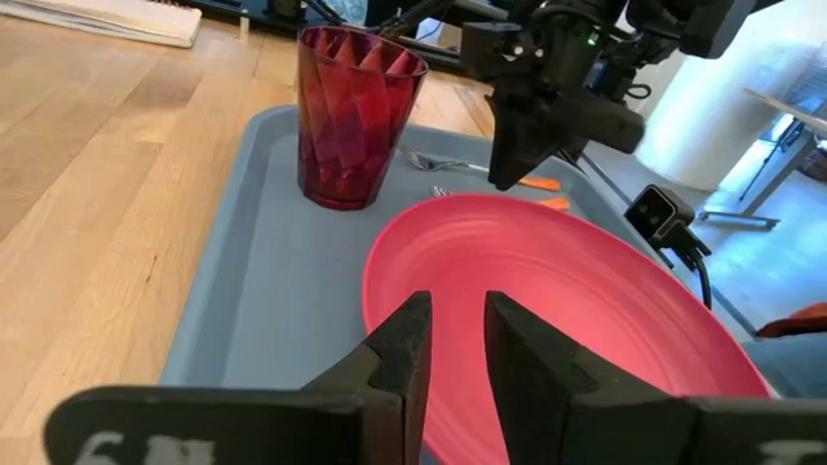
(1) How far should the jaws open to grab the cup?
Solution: 7.2 centimetres
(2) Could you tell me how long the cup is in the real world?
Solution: 13.1 centimetres
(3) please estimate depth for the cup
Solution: 25.7 centimetres
